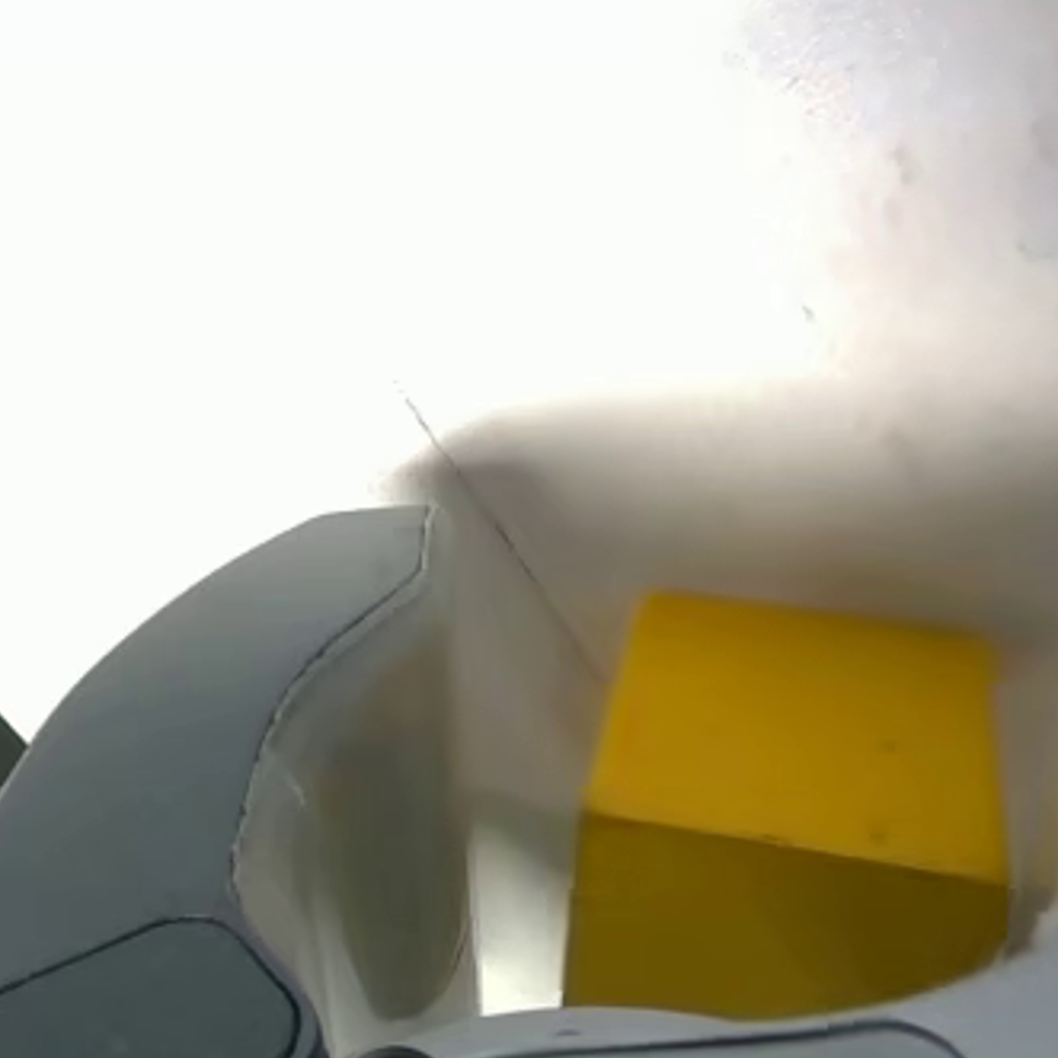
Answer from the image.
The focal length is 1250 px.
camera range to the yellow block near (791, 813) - 117 mm.
